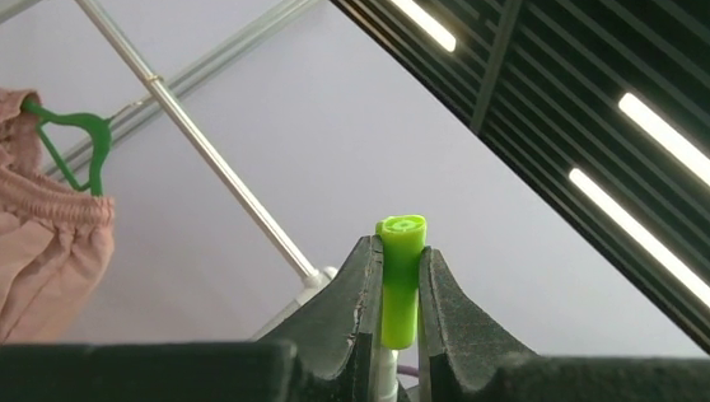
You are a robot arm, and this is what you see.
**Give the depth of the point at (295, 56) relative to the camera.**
Roughly 1.048 m.

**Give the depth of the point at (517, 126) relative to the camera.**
Roughly 3.026 m.

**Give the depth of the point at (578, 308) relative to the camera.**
Roughly 0.857 m.

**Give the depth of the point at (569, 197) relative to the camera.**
Roughly 3.012 m.

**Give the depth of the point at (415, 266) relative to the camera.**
Roughly 0.135 m.

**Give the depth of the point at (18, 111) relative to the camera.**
Roughly 0.689 m.

